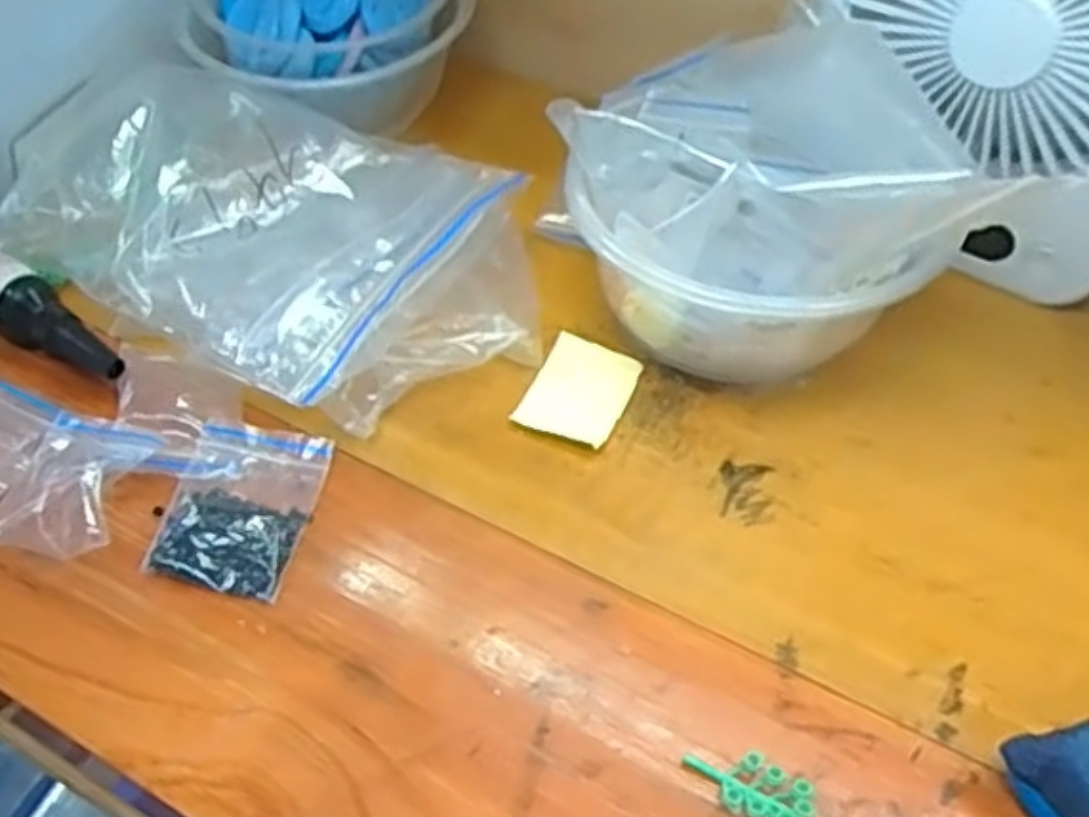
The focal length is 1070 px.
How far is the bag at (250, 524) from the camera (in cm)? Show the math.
Edge pixels: (270, 430), (207, 590)
True span: about 6.0 cm
Span in the image = sqrt((270 - 207)^2 + (590 - 430)^2) = 172 px
Distance = focal length * true span / span in the image = 1070 * 6.0 / 172 = 37.3 cm
